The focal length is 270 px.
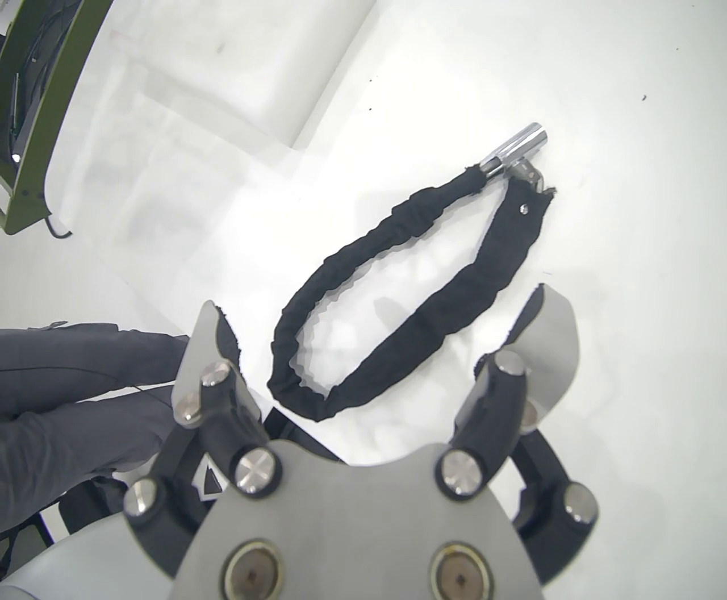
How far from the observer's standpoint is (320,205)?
24.8 cm

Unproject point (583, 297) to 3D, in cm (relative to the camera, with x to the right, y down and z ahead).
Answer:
(15.9, 0.5, 19.2)

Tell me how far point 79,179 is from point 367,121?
16.42 inches

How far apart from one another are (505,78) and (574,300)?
0.577 feet

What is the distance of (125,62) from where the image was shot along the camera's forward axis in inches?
12.47

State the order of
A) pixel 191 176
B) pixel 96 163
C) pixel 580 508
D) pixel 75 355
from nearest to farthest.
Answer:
pixel 580 508 → pixel 191 176 → pixel 96 163 → pixel 75 355

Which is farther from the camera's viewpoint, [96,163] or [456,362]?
[96,163]

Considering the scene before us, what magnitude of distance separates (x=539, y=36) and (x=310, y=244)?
0.804ft

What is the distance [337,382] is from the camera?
250mm

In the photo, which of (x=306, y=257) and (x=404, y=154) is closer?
(x=404, y=154)

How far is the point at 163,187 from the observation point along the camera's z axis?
0.987 ft

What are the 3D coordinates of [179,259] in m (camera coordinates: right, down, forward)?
(-0.206, -0.034, 0.298)

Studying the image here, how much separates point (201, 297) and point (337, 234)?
169 mm

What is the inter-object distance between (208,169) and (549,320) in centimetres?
32.7

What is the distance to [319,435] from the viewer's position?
25.6 centimetres

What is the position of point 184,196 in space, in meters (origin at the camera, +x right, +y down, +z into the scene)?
(-0.198, -0.103, 0.292)

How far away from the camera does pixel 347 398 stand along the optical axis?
8.80 inches

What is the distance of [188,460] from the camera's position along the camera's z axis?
76 millimetres

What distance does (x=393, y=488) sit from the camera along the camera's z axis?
0.182 ft

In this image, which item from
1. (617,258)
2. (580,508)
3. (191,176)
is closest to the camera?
(580,508)

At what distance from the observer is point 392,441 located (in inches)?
9.30

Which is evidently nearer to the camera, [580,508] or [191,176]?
[580,508]

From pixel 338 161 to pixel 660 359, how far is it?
29.0cm
